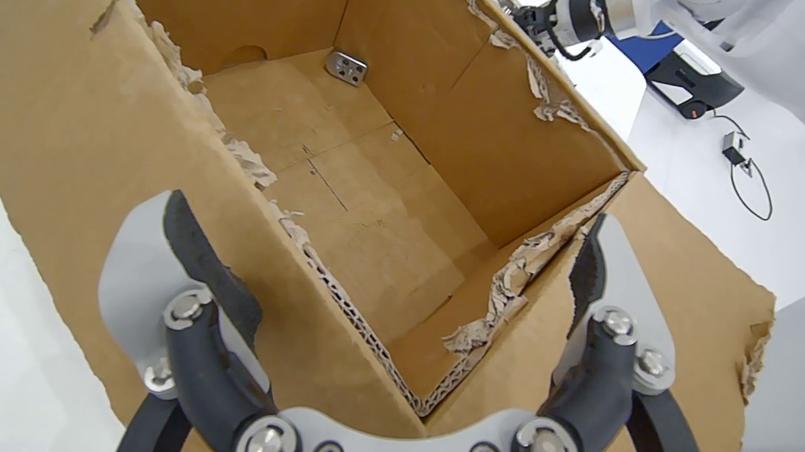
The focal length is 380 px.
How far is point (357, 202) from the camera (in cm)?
34.5
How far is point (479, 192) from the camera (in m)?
0.38
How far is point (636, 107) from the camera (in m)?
0.68
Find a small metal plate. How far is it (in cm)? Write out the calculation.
Location: (346, 68)
Opposite edges: (325, 58), (363, 76)
Size in the image = √((363 − 325)² + (76 − 58)²) = 42 px
Physical size ≈ 4.6 cm
Depth = focal length × physical size ÷ size in the image = 380 × 4.6 ÷ 42 = 41.6 cm
